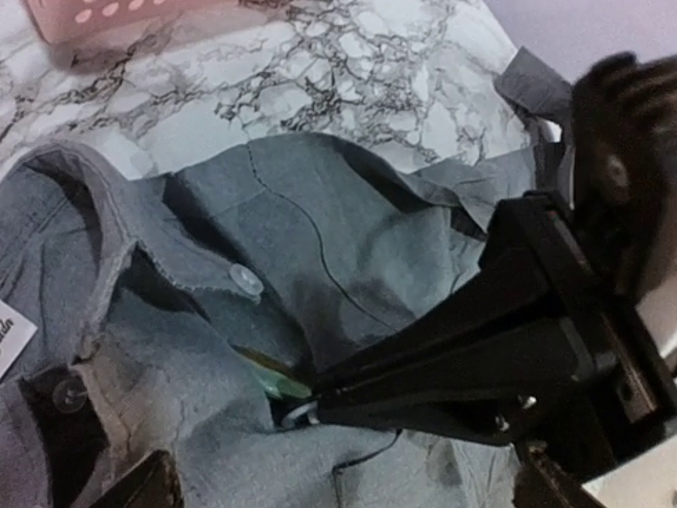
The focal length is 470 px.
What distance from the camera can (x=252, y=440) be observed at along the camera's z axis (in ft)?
0.48

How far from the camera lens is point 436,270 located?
0.904 feet

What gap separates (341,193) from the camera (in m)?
0.25

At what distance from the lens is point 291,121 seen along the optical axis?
267mm

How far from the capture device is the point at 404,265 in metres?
0.26

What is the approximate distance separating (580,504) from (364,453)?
11.7cm

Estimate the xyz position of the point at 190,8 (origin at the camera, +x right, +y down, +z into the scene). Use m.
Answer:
(-0.086, -0.140, 0.237)

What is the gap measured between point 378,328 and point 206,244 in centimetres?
9.7

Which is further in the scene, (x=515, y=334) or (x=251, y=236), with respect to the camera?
(x=251, y=236)

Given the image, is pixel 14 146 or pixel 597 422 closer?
pixel 597 422

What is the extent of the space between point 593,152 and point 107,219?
0.494 ft

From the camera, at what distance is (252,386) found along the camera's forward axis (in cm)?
14.9

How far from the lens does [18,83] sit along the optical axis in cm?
17.2

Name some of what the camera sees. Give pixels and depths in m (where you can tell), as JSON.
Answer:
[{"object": "collar", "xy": [166, 240]}, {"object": "shirt", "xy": [321, 231], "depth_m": 0.238}]

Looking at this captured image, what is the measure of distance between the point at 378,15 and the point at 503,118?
16.7 cm

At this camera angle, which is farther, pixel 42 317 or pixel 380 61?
pixel 380 61

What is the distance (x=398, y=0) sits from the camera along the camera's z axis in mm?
378

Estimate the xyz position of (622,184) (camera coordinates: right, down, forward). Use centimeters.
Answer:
(5.9, -1.4, 8.5)
